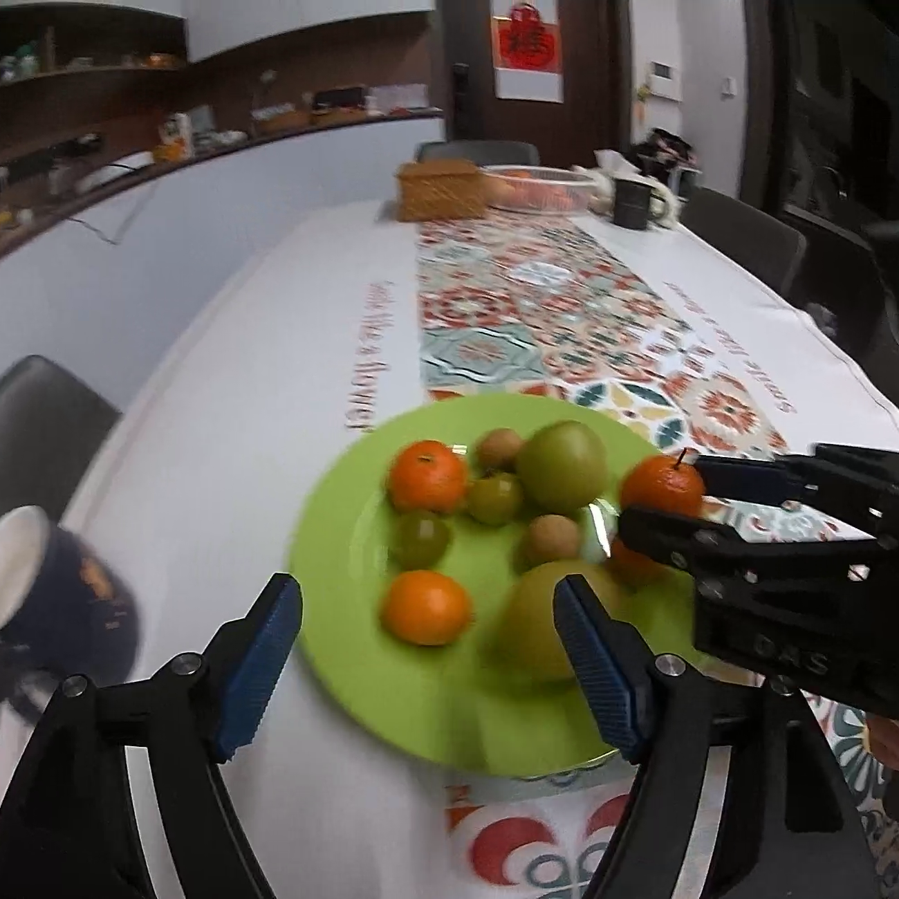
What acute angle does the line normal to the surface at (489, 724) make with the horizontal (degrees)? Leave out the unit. 70
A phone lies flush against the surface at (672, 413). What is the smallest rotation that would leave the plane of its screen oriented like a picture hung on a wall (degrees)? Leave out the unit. 90
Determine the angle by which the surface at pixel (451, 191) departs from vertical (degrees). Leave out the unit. 1
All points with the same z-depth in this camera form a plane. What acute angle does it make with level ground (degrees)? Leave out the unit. 46
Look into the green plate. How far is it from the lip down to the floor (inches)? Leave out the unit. 0.7
